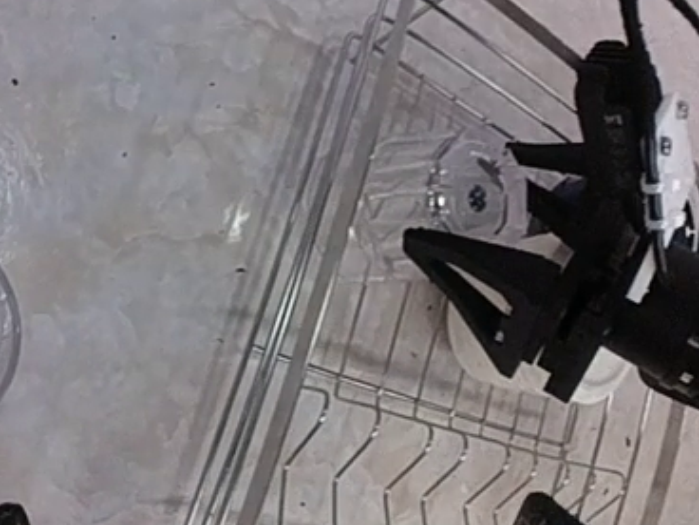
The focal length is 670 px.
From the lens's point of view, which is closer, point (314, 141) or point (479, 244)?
point (479, 244)

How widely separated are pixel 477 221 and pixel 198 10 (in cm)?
19.6

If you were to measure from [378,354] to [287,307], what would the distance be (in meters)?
0.072

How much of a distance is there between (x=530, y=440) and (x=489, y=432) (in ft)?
0.156

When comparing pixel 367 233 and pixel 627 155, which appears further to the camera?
pixel 367 233

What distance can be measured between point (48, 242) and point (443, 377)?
10.54 inches

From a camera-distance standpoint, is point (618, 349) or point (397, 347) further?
point (397, 347)

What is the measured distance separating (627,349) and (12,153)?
30.1 centimetres

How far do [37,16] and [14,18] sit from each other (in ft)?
0.041

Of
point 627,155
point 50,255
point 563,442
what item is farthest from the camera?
point 563,442

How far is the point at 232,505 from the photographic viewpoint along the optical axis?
0.364m

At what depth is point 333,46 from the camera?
40.7 centimetres

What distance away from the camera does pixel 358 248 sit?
40.9 cm

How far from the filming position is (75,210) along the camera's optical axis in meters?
0.320

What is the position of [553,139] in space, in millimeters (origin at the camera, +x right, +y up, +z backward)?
(166, 95, -520)

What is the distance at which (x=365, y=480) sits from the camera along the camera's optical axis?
0.414 metres

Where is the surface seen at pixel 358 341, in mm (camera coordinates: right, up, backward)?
(6, -48, -411)

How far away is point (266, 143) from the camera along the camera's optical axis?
38.0 centimetres

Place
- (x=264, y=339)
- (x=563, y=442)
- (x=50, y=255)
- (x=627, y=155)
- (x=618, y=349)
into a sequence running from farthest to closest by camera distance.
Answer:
(x=563, y=442)
(x=264, y=339)
(x=50, y=255)
(x=618, y=349)
(x=627, y=155)

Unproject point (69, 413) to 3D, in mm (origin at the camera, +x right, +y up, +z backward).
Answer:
(-140, -79, -316)

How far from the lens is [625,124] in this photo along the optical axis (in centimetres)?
21.8

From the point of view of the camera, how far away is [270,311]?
37.9cm

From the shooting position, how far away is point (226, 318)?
1.196 ft
